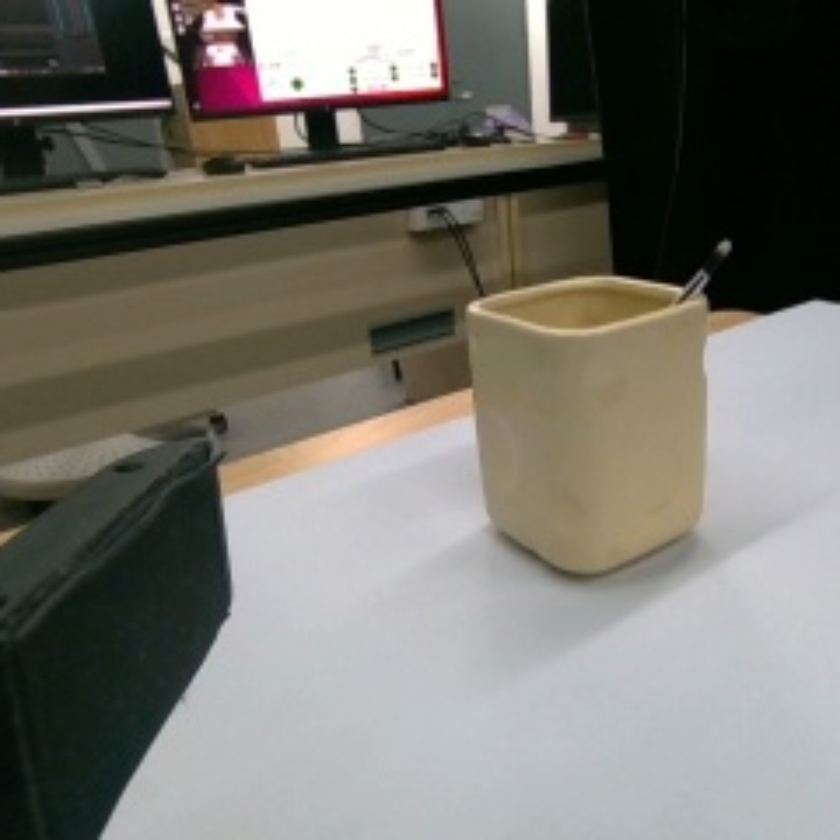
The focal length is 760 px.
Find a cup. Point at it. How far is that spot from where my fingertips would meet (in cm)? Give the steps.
Where the fingertips would meet: at (564, 469), depth ≈ 11.4 cm
Cup: at (589, 421), depth ≈ 28.6 cm
Ahead = object depth - fingertip depth = 28.6 - 11.4 = 17.2 cm
Right of the fingertips ≈ 2.4 cm
Down from the fingertips ≈ -0.7 cm
Straight-line distance = √(ahead² + right² + down²) = √(17.2² + 2.4² + (-0.7)²) = 17.4 cm
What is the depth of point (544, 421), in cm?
29.4
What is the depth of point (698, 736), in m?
0.24
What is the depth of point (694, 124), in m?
1.50
